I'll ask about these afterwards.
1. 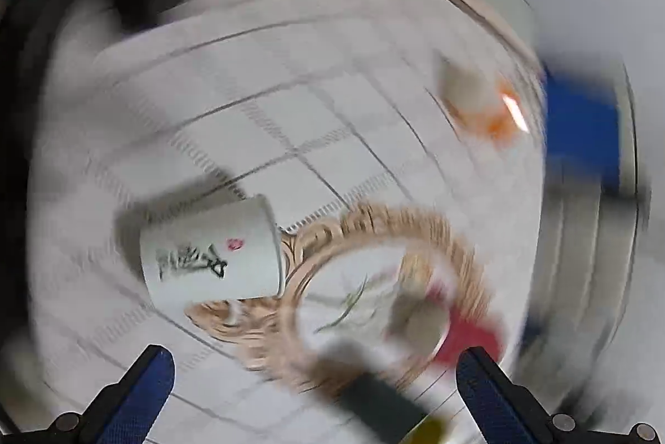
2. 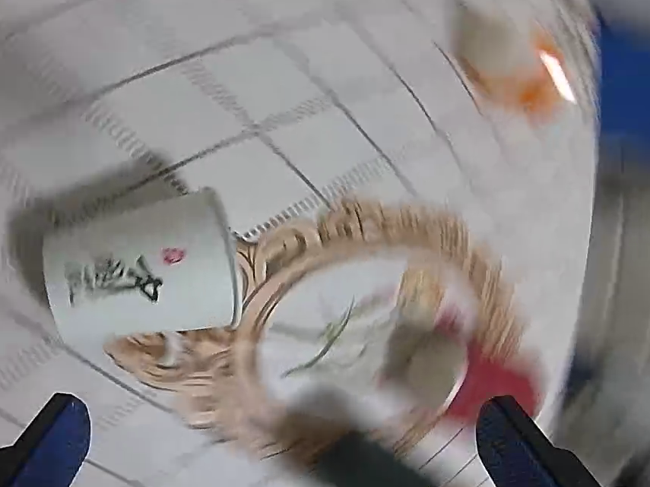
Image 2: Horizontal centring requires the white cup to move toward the right.
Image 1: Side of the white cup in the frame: left.
